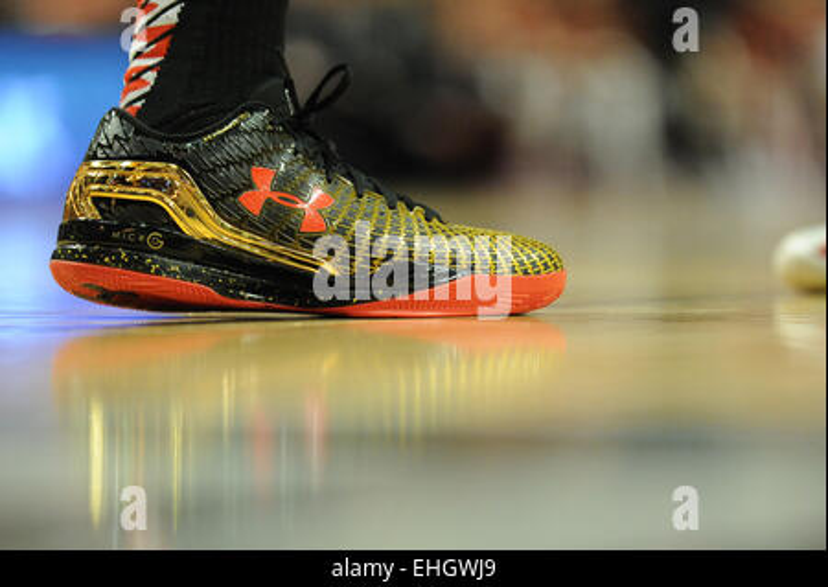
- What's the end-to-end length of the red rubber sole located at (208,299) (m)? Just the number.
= 0.293
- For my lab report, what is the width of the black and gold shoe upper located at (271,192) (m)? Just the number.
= 0.107
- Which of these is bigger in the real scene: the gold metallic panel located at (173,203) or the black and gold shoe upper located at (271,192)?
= black and gold shoe upper
